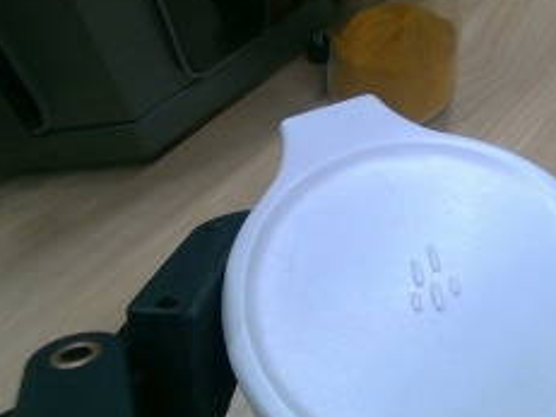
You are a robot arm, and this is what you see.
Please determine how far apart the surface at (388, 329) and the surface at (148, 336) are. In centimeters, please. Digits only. 3.3
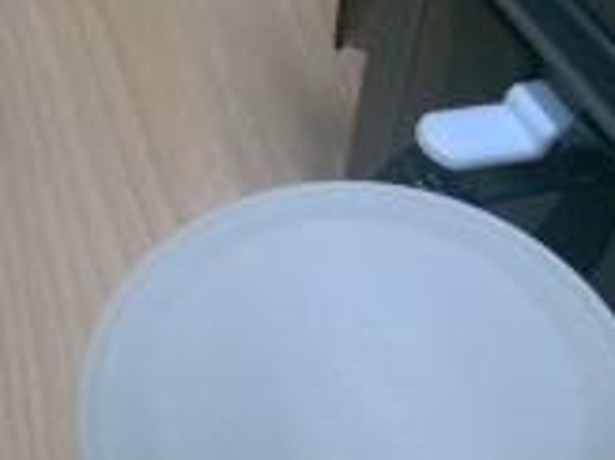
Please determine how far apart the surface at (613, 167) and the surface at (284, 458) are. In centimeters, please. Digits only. 8.9
